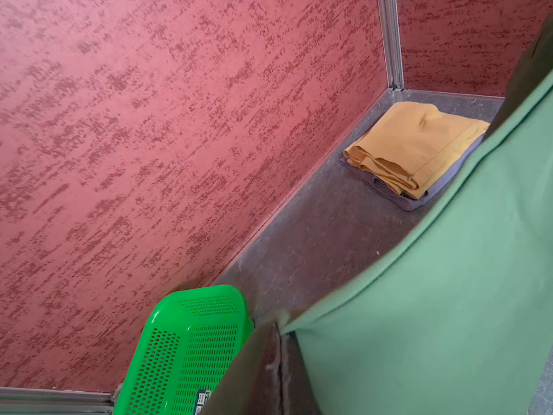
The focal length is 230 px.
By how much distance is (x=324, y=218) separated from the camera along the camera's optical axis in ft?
1.923

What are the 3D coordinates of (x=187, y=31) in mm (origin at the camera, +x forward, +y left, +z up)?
(399, 152, 281)

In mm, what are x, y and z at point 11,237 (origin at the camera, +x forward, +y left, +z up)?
(378, 420, -44)

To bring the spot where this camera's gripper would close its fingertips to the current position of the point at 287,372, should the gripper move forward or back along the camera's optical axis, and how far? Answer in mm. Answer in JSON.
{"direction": "back", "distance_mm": 25}

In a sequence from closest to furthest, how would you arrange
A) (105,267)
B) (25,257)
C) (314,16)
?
(25,257), (105,267), (314,16)

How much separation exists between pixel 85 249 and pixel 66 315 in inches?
5.71

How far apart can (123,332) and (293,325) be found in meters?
0.650

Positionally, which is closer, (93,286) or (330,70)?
(93,286)

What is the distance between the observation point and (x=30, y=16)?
301mm

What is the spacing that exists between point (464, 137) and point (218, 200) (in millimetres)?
536

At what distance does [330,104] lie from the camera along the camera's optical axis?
0.658 m

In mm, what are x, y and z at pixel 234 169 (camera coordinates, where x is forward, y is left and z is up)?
(559, 100, 86)

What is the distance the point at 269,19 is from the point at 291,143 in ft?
0.847

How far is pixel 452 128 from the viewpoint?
0.465 meters

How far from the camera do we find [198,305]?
540 millimetres

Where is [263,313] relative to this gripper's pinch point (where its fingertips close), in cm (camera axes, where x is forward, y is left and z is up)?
(42.5, 3.0, -17.1)

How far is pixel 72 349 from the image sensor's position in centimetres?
51.1

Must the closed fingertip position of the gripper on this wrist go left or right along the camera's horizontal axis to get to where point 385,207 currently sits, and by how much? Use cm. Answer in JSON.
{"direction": "right", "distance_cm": 24.5}

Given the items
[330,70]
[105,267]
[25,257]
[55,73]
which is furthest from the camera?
[330,70]

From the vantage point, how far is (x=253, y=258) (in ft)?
2.037

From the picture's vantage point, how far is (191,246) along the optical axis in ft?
1.900

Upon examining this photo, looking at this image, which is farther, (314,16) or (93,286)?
(314,16)

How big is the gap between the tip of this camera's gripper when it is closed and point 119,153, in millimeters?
443

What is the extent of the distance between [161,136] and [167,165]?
5.3 cm

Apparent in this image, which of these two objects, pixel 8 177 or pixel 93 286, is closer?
pixel 8 177

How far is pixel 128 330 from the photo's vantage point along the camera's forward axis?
22.53 inches

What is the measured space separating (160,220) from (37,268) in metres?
0.205
